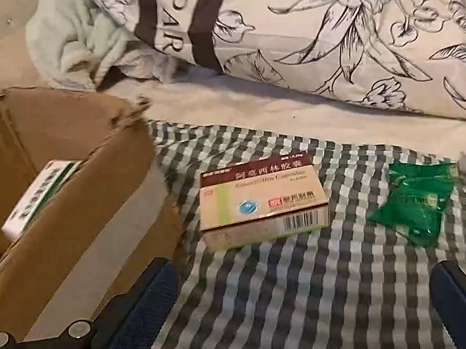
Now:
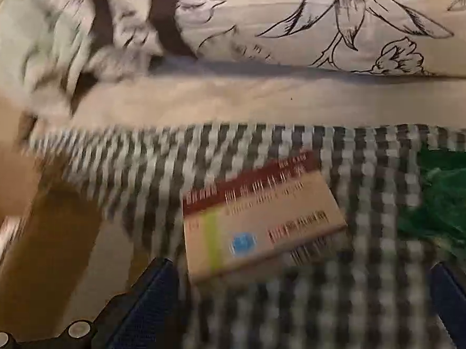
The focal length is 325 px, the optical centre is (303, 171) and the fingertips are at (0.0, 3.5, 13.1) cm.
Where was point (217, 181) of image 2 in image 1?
[229, 166]
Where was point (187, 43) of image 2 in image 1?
[218, 57]
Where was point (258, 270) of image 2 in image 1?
[256, 230]
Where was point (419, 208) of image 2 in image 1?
[386, 204]
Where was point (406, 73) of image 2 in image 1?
[390, 107]
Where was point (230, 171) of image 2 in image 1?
[240, 161]
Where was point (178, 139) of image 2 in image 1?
[197, 133]
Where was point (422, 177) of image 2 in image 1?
[391, 182]
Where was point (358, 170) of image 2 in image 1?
[342, 172]
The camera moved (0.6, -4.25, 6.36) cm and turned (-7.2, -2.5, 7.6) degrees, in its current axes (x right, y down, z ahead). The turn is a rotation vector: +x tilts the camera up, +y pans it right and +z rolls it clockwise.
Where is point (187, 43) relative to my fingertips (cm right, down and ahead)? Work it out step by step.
Match in image 1: (218, 57)
Lens distortion: too large to triangulate
Estimated depth ≈ 30.3 cm
Right of the camera ≈ -12.0 cm
Down from the camera ≈ -13.3 cm
Offset = (right, down, depth) − fingertips = (-12.0, -13.3, 30.3) − (0.0, 3.5, 13.1) = (-12.0, -16.8, 17.2) cm
Is that point where the fingertips would close? no
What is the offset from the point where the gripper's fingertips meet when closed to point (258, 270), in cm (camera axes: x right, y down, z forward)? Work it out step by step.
Match in image 1: (256, 230)
Lens distortion: small
With the camera's turn undone = (256, 230) rotated by (7.2, 2.5, -7.6) degrees = (276, 193)
Shift in y = 193 − 270 = -77 px
Pixels from centre = 193 − 171 = 22 px
Depth = (focal length × move down − pixels from centre × move ahead) ÷ shift = (325 × (-4.25) − 22 × 6.36) ÷ (-77) = (-1381.25 − 139.92) ÷ (-77) = -1521.17 ÷ (-77) = 19.8 cm
Right of the camera ≈ -2.8 cm
Down from the camera ≈ 6.3 cm
Offset = (right, down, depth) − fingertips = (-2.8, 6.3, 19.8) − (0.0, 3.5, 13.1) = (-2.8, 2.8, 6.7) cm
Is that point where the fingertips would close? no
